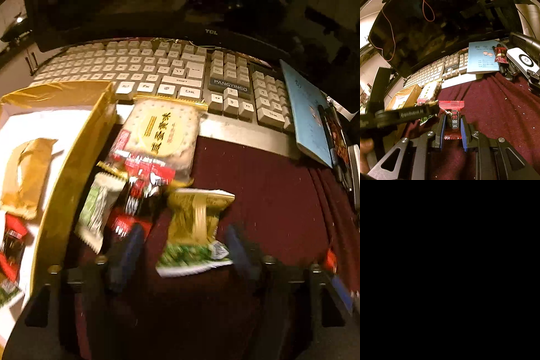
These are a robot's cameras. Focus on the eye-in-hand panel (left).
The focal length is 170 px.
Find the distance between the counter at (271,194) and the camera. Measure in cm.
14.9 centimetres
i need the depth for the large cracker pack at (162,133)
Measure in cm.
14.2 centimetres
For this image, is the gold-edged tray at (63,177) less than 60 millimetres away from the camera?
no
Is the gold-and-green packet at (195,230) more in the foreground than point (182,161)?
yes
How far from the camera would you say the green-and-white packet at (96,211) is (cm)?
10.4 centimetres
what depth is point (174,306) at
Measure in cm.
10.0 centimetres
